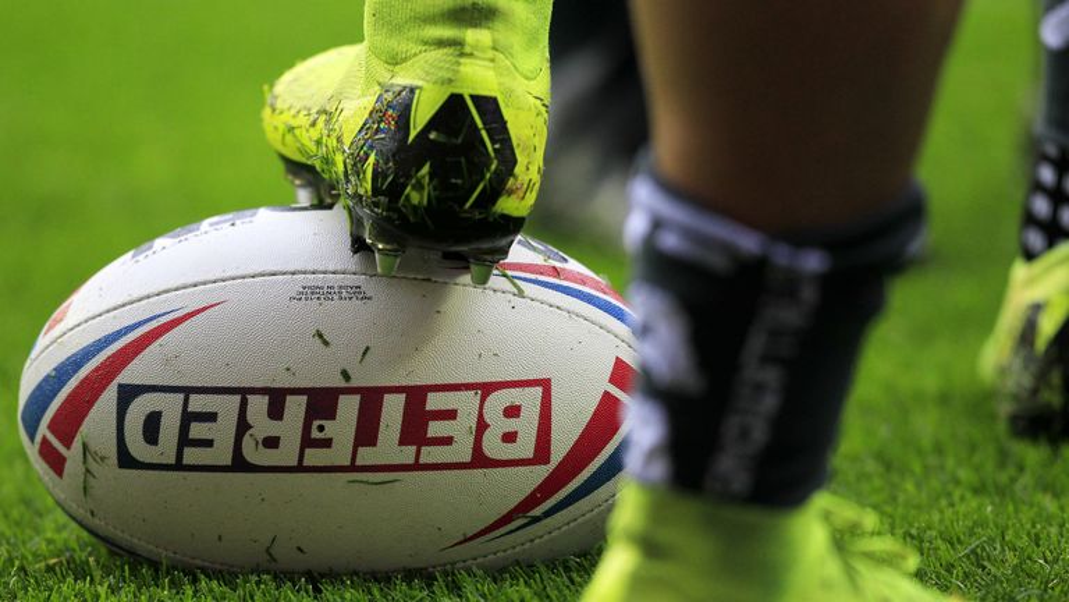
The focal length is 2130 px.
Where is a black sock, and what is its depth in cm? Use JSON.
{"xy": [749, 343], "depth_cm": 72.2}
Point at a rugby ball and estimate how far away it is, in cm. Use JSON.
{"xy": [331, 404], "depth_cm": 94.1}
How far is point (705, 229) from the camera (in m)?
0.716
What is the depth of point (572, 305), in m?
0.996
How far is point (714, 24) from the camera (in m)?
0.701
